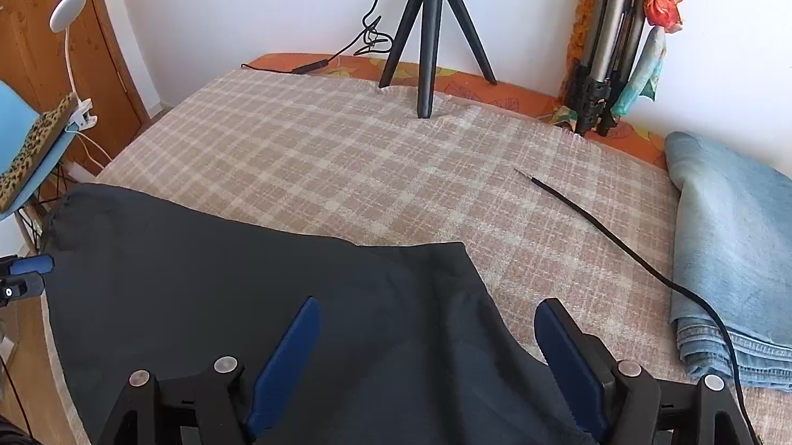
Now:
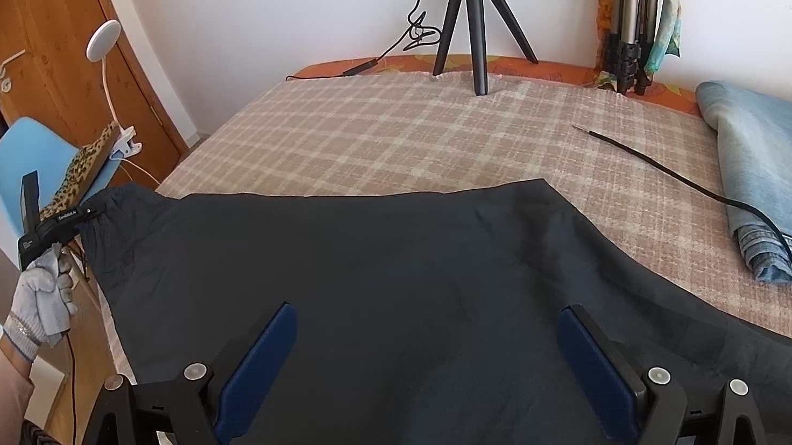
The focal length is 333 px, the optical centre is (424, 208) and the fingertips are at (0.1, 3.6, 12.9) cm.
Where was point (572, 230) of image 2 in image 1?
[474, 314]
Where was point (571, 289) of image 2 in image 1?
[463, 380]
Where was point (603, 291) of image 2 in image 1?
[497, 388]
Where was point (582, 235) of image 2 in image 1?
[484, 322]
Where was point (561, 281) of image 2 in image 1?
[453, 369]
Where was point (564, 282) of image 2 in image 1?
[456, 372]
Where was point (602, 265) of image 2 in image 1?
[500, 359]
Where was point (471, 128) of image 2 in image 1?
[402, 158]
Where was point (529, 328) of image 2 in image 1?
[413, 411]
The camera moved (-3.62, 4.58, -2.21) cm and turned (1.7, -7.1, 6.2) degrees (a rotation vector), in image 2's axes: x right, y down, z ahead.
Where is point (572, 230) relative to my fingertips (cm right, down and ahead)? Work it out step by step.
In image 1: (474, 314)
Lens distortion: small
With the camera's turn undone = (474, 314) rotated by (-1.7, 7.1, -6.2) degrees = (530, 320)
Disparity in y = 320 - 230 = 90 px
Pixels from centre = 320 - 208 = 112 px
Depth = (focal length · move down - pixels from centre · move ahead) / disparity = (333 · 4.58 - 112 · (-2.21)) / 90 = (1525.14 - (-247.52)) / 90 = 1772.66 / 90 = 19.7 cm
Right of the camera ≈ 9.5 cm
Down from the camera ≈ 1.4 cm
From the fingertips = (right, down, depth) - fingertips = (9.5, 1.4, 19.7) - (0.1, 3.6, 12.9) = (9.4, -2.2, 6.8) cm
Between the fingers? no
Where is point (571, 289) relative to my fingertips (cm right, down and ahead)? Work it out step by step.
In image 1: (463, 380)
Lens distortion: too large to triangulate
Depth ≈ 17.0 cm
Right of the camera ≈ 8.3 cm
Down from the camera ≈ 4.6 cm
From the fingertips = (right, down, depth) - fingertips = (8.3, 4.6, 17.0) - (0.1, 3.6, 12.9) = (8.2, 1.0, 4.1) cm
Between the fingers? no
